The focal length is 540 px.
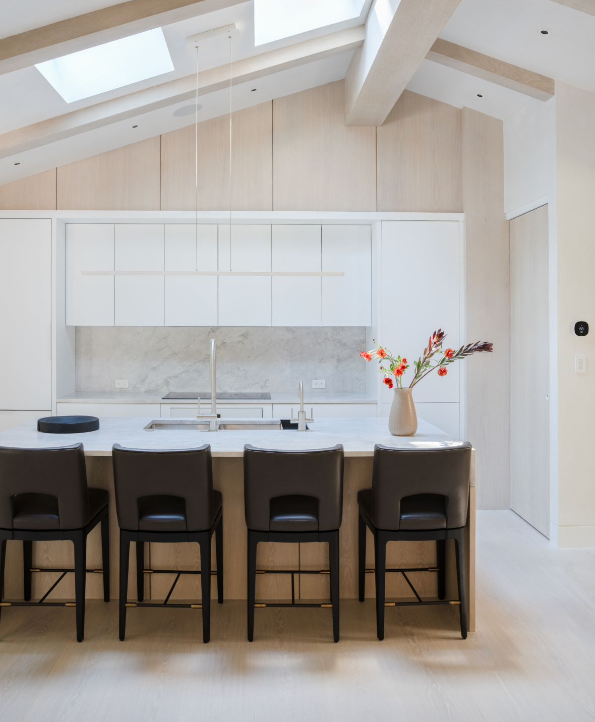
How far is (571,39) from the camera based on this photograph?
3203 mm

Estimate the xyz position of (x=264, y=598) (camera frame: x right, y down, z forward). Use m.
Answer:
(-0.17, 1.27, 2.90)

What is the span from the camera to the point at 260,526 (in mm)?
2412

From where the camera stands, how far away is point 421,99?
454 cm

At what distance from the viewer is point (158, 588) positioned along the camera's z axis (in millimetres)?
2869

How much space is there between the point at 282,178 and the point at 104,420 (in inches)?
96.9

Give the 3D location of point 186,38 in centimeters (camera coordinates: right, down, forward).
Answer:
(-66, -193, 324)

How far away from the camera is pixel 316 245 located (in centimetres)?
462

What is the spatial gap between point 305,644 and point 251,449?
948mm

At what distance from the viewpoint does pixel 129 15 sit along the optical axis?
8.63ft

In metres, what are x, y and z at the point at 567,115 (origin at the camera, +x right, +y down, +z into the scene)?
(1.79, -1.63, 3.60)

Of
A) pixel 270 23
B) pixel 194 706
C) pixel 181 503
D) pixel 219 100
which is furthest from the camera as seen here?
pixel 219 100

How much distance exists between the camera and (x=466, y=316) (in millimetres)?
4480

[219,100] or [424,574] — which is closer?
[424,574]

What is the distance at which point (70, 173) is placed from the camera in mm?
4477

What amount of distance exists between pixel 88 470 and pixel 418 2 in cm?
285

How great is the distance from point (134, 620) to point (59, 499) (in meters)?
0.78

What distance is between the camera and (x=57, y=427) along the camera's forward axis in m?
2.94

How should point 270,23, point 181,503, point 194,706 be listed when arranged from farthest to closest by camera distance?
1. point 270,23
2. point 181,503
3. point 194,706

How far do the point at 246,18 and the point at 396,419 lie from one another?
249cm

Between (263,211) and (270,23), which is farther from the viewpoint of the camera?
(263,211)

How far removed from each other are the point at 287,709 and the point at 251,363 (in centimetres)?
326

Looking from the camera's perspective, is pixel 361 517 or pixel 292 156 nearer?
pixel 361 517
